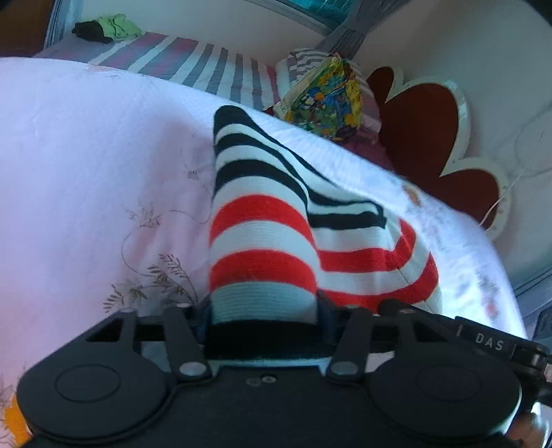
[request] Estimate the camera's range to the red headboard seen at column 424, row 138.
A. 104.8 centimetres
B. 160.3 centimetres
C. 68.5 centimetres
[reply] A. 104.8 centimetres
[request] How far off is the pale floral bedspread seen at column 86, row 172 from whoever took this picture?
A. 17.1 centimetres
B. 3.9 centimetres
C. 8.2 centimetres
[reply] A. 17.1 centimetres
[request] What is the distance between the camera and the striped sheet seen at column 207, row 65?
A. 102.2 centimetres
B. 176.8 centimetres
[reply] A. 102.2 centimetres
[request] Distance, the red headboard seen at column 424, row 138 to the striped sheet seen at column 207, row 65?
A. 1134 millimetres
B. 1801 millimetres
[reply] A. 1134 millimetres
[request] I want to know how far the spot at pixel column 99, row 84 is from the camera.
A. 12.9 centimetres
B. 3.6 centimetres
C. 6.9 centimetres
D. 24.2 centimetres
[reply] D. 24.2 centimetres
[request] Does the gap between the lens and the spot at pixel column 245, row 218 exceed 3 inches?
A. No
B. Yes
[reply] B. Yes
